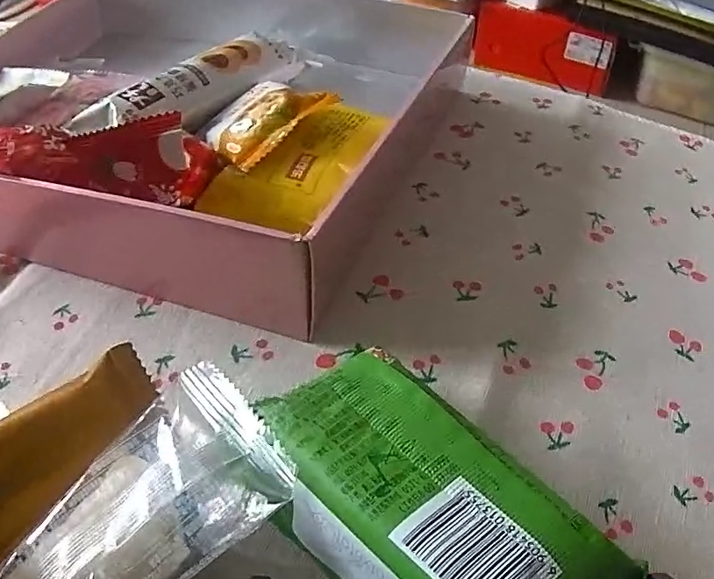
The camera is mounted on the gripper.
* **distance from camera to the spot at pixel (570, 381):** 204 millimetres.
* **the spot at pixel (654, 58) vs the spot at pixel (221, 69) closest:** The spot at pixel (221, 69).
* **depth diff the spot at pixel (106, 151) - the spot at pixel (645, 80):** -738 millimetres.
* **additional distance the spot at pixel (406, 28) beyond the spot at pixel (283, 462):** 182 millimetres.
